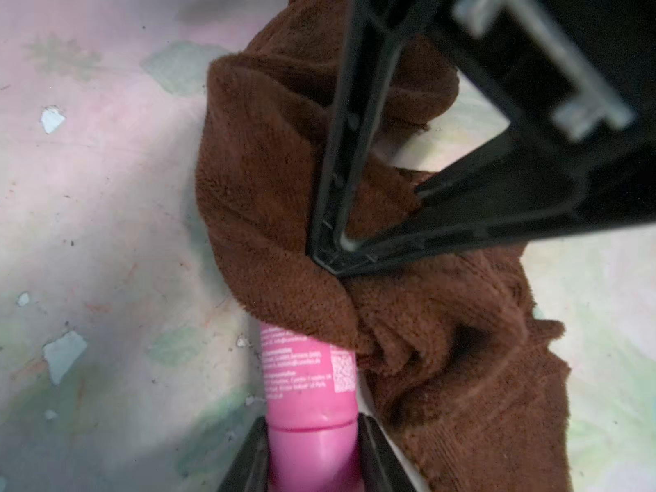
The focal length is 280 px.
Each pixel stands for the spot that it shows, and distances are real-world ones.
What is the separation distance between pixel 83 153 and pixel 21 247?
41mm

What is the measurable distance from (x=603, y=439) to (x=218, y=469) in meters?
0.15

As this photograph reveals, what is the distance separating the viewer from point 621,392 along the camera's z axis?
0.12 metres

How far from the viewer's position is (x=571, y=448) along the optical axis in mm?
107

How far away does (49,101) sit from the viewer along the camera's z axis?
0.380ft

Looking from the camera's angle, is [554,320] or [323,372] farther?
[554,320]

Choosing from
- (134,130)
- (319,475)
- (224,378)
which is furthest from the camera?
(134,130)

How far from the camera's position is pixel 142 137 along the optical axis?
0.12 meters

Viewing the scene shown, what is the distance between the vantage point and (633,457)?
11.0 centimetres

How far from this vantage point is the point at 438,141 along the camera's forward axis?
0.445ft

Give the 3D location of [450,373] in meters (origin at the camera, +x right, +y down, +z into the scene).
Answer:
(0.040, 0.039, 0.089)

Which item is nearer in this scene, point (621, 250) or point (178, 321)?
point (178, 321)

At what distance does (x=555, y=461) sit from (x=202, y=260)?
148mm

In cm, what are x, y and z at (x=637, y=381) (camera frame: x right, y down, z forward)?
(12.9, 5.3, 11.8)

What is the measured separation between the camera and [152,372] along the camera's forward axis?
0.09 metres

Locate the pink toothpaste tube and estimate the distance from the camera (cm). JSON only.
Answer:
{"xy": [308, 383], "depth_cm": 7.5}

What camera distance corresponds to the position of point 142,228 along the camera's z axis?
10.7 centimetres

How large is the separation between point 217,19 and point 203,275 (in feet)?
0.40
